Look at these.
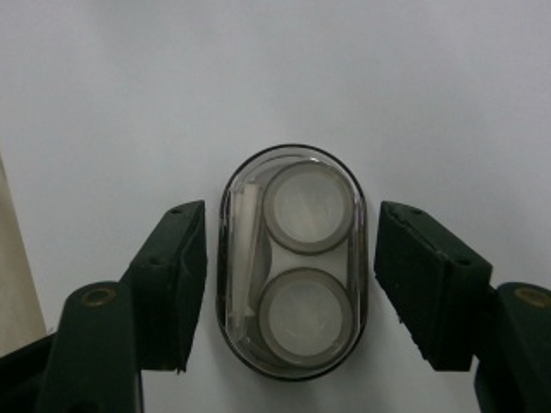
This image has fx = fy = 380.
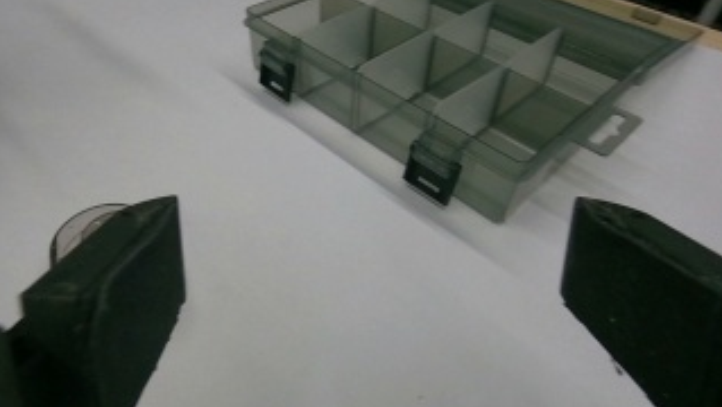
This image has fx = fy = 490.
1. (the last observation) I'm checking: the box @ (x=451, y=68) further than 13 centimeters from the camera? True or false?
true
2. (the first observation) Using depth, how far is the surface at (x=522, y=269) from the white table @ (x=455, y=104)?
~5.6 centimeters
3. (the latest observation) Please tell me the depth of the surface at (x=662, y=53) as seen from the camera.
~35.2 centimeters
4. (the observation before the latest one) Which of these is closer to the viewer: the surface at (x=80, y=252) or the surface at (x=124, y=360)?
the surface at (x=124, y=360)
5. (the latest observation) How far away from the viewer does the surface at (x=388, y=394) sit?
~18.0 centimeters
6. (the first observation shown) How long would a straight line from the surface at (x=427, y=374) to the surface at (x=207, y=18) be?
~13.8 centimeters
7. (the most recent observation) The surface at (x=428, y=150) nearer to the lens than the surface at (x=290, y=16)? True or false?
true
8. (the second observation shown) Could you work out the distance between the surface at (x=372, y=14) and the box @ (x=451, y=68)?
~6.4 centimeters
